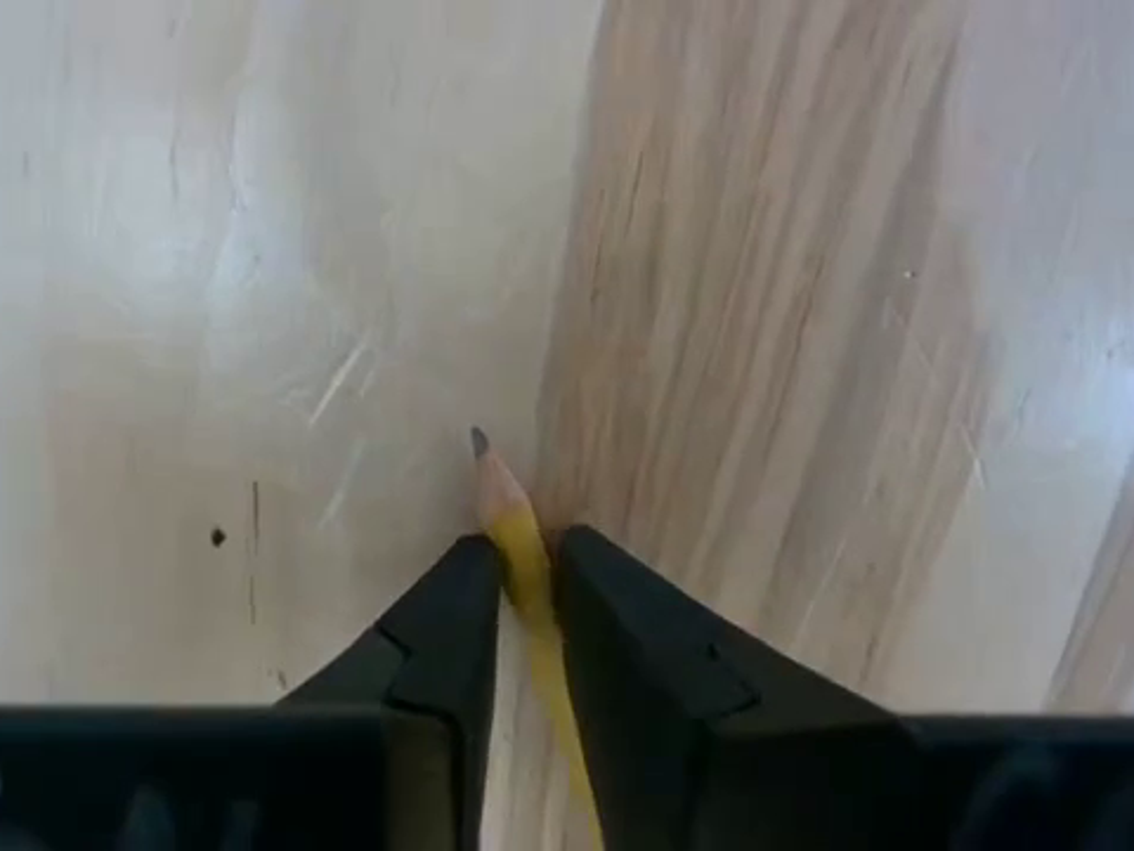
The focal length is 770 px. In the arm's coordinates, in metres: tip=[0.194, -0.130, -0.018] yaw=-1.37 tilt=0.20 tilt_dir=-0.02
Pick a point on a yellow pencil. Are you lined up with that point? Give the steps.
Yellow pencil: at (504, 511)
Where the gripper would land: (532, 566)
Gap right in the image ≈ -0.004 m
Gap up in the image ≈ 0.010 m
Image right, in the arm's axes = (cos(yaw), sin(yaw)) = (cos(-1.37), sin(-1.37)) = (0.199, -0.980)
Image up, in the arm's axes = (-sin(yaw), cos(yaw)) = (0.980, 0.199)
Move = gap right × image right + gap up × image up = -0.004 × (0.199, -0.980) + 0.010 × (0.980, 0.199) = (0.009, 0.006) m
Goal = tip + move = (0.194, -0.130) + (0.009, 0.006) = (0.203, -0.124) m
Distance to move = √(0.009² + 0.006²) = 0.011 m
Lined up (within 0.02 m)? 0.011 < 0.02, so yes
